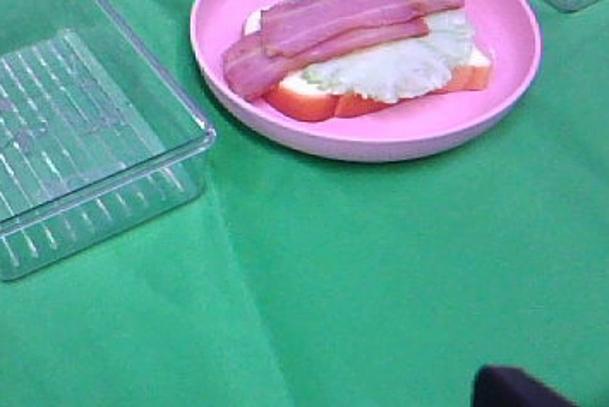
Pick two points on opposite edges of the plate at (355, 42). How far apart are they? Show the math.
Real size ≈ 20.9 cm
Endpoints: (191, 42), (541, 42)
Size in the image = 541 - 191 = 350 px
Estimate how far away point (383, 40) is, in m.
0.507
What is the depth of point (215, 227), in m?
0.458
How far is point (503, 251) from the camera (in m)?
0.446
